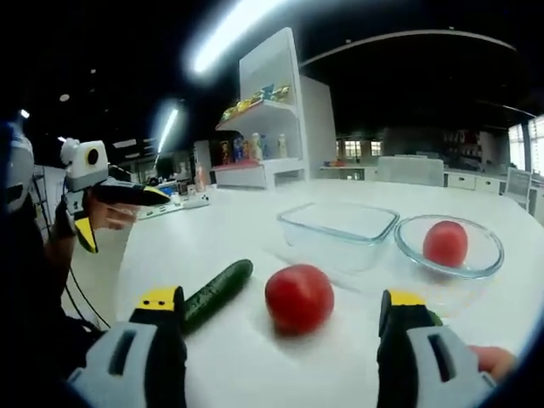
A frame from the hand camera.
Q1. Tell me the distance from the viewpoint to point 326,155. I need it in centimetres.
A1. roughly 335.7 centimetres

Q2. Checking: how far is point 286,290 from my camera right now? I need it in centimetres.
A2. roughly 13.9 centimetres

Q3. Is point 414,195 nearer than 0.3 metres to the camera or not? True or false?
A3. false

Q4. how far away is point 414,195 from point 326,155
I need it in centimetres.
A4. roughly 295.6 centimetres

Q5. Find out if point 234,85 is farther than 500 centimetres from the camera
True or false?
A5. false

